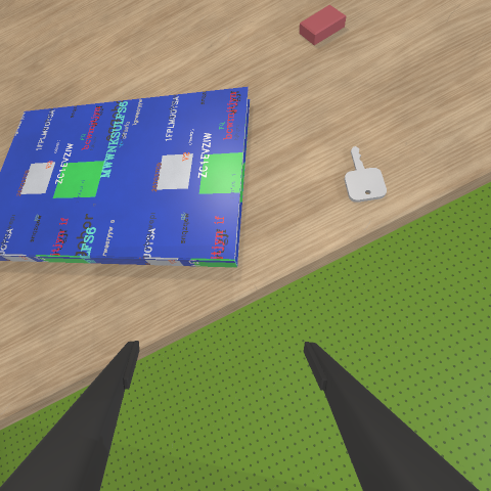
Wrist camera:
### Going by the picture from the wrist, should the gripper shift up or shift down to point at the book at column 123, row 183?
up

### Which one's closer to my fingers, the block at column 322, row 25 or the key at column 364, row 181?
the key

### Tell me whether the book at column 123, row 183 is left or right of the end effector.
left

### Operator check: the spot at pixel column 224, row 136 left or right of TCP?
right

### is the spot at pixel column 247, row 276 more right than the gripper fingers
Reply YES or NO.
YES

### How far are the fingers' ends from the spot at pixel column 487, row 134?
~26.4 cm

